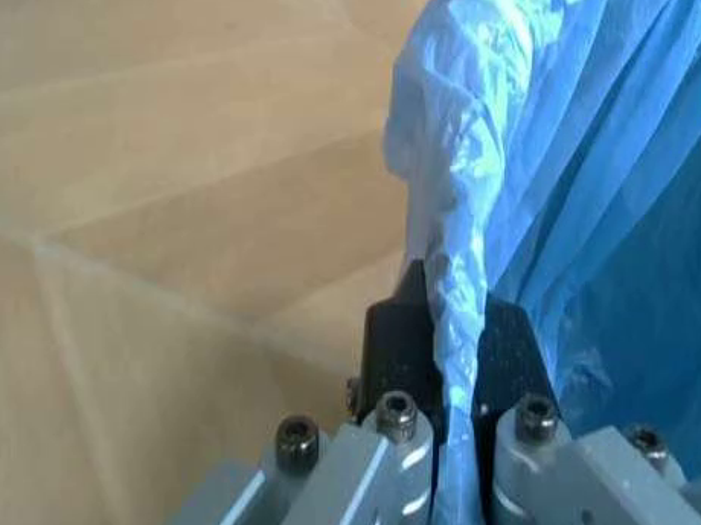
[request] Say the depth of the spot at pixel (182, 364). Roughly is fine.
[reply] about 0.45m
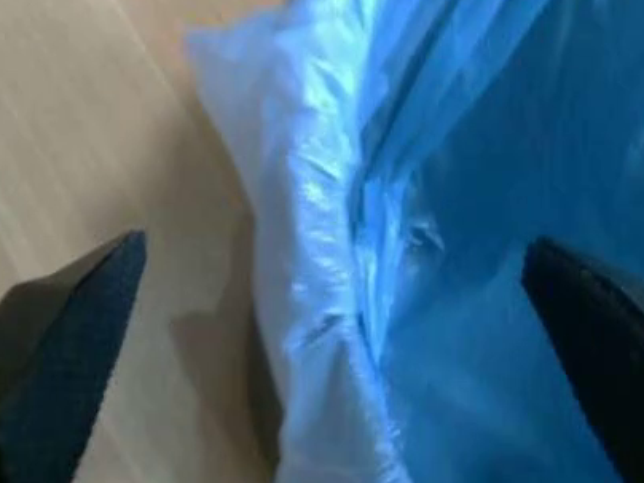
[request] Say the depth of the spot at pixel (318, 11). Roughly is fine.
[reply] about 0.15m
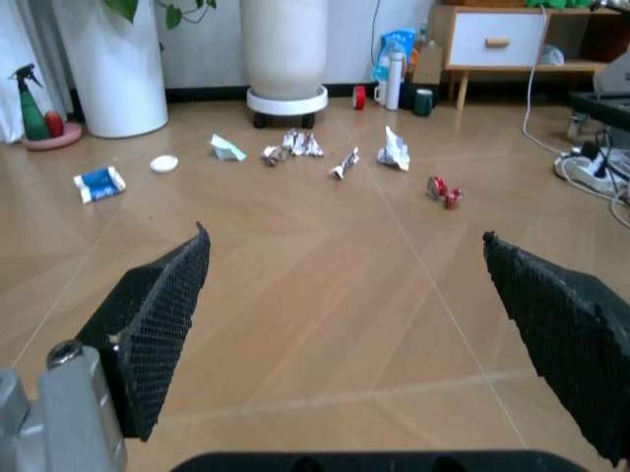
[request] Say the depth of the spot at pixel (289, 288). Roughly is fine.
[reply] about 0.69m
